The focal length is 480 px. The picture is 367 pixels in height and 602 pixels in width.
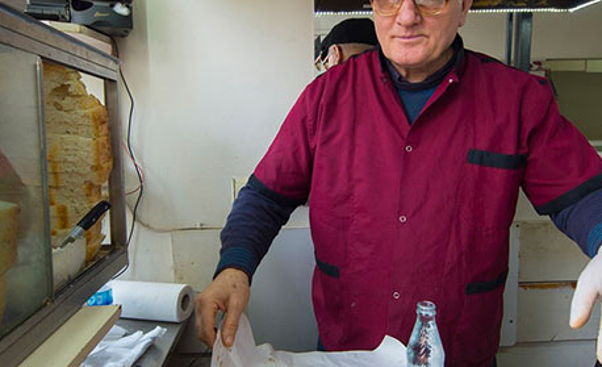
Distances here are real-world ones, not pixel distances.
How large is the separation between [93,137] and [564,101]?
3.35 metres

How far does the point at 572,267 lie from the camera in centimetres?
240

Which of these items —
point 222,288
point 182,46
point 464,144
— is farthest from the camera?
point 182,46

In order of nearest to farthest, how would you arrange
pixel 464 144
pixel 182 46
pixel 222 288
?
pixel 222 288 → pixel 464 144 → pixel 182 46

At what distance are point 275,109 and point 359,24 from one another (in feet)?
1.72

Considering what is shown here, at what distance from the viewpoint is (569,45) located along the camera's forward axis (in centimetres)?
371

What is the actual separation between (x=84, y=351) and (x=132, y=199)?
1.40 metres

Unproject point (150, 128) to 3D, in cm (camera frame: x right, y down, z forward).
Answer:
(-68, -25, 221)

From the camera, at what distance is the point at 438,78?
1555mm

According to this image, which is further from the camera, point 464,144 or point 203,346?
point 203,346

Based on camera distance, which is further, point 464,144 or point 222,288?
point 464,144

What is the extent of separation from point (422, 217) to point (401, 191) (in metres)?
0.10

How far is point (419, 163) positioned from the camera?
4.82ft

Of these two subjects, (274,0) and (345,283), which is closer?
(345,283)

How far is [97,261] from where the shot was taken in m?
1.23

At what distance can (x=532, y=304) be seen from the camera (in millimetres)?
2385

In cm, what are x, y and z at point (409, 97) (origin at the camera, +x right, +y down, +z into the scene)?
(35, -28, 159)

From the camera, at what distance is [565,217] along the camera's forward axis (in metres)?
1.39

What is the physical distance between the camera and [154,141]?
2.21m

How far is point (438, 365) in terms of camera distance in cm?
92

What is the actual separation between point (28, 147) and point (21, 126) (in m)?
0.04

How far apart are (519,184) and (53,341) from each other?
1.35 meters

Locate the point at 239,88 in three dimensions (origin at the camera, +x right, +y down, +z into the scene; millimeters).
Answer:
(-276, -427, 2225)
